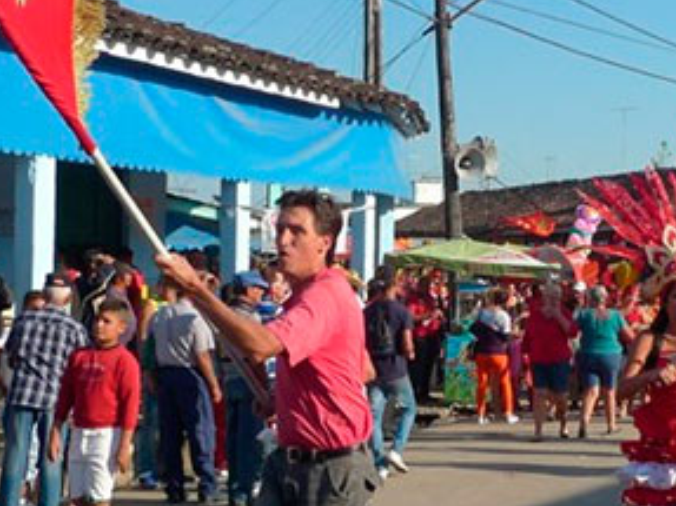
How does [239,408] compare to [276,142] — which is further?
[276,142]

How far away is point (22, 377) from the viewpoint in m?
9.08

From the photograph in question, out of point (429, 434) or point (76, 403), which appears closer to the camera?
point (76, 403)

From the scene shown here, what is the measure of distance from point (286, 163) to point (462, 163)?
17.4 ft

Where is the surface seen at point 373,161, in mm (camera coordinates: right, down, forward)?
(453, -1147, 17054)

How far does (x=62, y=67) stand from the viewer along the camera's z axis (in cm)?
455

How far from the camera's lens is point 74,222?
665 inches

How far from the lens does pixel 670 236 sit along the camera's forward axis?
6457 mm

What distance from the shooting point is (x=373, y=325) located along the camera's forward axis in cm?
1195

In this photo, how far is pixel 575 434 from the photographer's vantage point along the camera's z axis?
15.1 m

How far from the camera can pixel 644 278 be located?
262 inches

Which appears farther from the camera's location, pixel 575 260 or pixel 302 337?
pixel 575 260

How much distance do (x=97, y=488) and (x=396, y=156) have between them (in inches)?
413

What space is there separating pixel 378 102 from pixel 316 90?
1.57 meters

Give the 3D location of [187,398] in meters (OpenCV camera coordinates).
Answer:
(-1.11, 1.09, 10.32)

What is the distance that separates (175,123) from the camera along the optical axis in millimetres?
13311

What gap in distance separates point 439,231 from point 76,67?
3806 centimetres

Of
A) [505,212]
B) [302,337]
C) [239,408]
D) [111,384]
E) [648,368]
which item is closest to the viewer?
[302,337]

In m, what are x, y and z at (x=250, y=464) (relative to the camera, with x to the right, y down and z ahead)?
(-0.63, 1.56, 10.15)

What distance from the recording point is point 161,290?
1200cm

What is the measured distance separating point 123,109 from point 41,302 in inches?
151

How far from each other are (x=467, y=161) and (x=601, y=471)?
8606mm

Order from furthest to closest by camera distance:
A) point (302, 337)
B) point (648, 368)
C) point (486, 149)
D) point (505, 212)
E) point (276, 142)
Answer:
point (505, 212)
point (486, 149)
point (276, 142)
point (648, 368)
point (302, 337)
